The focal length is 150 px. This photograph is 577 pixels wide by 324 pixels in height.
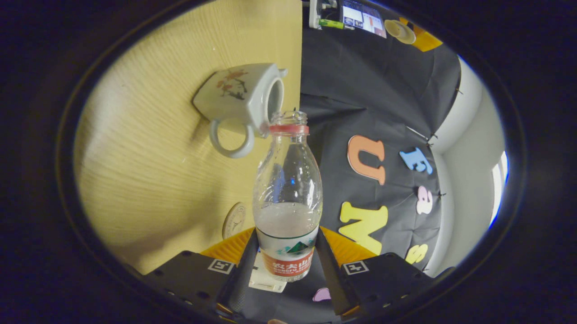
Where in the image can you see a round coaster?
(234, 219)

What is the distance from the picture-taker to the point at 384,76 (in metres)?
0.753

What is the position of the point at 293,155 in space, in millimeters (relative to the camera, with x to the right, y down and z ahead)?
(3, -8, 105)

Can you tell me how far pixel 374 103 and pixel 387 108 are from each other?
0.111 meters

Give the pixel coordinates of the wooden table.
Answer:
[148, 148]

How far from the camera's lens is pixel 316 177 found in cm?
11.1

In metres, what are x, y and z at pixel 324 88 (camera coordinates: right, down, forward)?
(0.218, -0.539, 0.762)

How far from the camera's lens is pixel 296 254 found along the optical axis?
107 millimetres

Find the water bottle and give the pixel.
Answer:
[288,198]

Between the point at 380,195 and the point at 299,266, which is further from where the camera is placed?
the point at 380,195

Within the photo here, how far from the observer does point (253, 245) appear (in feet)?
0.359

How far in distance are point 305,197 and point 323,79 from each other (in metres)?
0.941

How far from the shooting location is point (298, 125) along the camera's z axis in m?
0.104

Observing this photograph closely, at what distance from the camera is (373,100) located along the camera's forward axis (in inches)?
29.48

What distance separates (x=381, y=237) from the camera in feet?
1.860

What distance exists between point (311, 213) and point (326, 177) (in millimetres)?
603

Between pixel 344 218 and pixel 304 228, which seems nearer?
pixel 304 228

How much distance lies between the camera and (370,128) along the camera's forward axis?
2.585 feet

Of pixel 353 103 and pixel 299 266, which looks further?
pixel 353 103

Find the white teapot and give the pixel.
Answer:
(241, 96)

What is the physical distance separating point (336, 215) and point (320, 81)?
0.883 meters
